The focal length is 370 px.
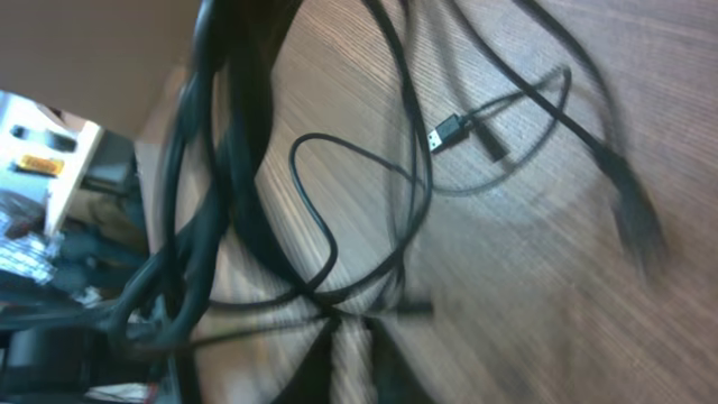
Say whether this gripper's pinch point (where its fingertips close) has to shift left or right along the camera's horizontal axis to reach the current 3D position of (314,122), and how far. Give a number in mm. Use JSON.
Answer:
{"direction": "left", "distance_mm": 39}

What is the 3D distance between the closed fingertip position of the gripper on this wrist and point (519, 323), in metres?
0.132

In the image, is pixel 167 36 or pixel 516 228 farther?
pixel 167 36

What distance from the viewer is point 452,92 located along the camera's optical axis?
0.255m

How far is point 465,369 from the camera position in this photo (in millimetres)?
203

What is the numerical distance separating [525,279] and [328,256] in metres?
0.154

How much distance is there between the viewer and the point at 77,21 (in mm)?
607

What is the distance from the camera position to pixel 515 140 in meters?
0.216

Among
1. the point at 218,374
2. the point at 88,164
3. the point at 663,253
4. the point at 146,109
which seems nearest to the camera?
the point at 663,253

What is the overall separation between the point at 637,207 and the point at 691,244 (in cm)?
2.4

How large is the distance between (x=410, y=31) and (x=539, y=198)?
0.177 metres

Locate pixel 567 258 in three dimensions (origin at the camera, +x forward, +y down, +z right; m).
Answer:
(0.183, 0.029, 0.107)

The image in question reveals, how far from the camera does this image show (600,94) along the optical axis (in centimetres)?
19.0

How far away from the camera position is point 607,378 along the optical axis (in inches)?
6.32

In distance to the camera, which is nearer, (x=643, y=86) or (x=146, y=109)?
(x=643, y=86)

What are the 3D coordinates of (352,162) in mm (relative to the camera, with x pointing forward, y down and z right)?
(305, -32, -2)

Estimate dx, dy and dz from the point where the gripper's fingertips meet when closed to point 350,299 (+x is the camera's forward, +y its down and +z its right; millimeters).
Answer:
(176, 38, -3)

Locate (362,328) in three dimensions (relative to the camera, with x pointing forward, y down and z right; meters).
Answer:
(0.258, 0.090, 0.005)

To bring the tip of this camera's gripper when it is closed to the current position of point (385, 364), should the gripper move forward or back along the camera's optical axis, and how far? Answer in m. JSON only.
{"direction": "back", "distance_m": 0.028}

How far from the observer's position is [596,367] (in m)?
0.164

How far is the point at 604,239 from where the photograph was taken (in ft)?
0.571

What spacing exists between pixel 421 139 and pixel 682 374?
0.184 meters

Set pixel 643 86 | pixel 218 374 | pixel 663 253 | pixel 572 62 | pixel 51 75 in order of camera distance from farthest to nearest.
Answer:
pixel 51 75, pixel 218 374, pixel 572 62, pixel 643 86, pixel 663 253

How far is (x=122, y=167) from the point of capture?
1873 mm

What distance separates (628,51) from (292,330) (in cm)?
29.5

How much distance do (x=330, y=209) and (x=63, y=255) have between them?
2029 mm
